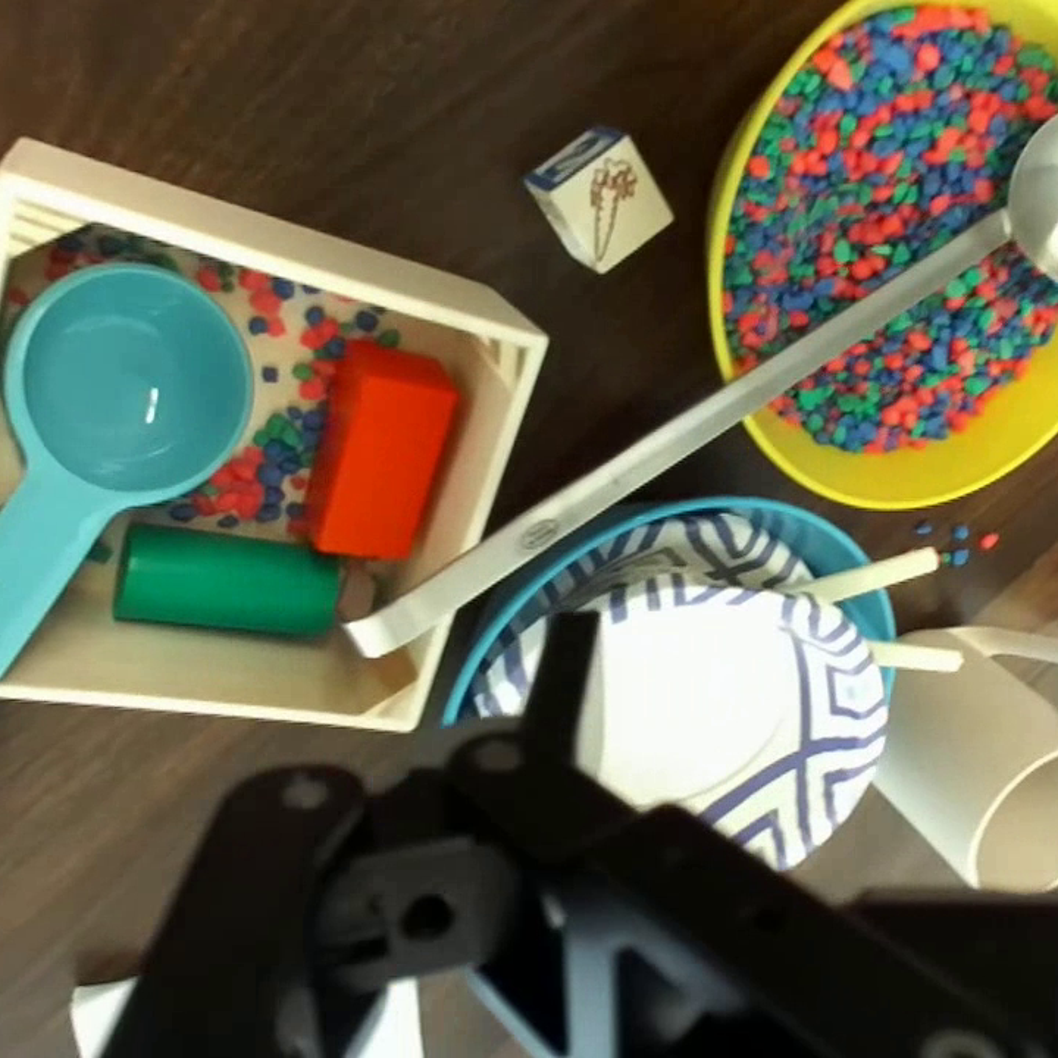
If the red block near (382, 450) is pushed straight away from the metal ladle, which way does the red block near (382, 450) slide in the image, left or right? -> left
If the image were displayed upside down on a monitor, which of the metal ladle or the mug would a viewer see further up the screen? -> the mug
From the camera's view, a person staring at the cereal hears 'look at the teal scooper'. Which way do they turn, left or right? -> left
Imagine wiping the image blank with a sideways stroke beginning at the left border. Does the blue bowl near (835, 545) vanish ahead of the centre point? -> no
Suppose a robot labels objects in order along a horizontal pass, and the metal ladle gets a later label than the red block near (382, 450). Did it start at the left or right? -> left
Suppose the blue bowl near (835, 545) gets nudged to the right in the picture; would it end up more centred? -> no
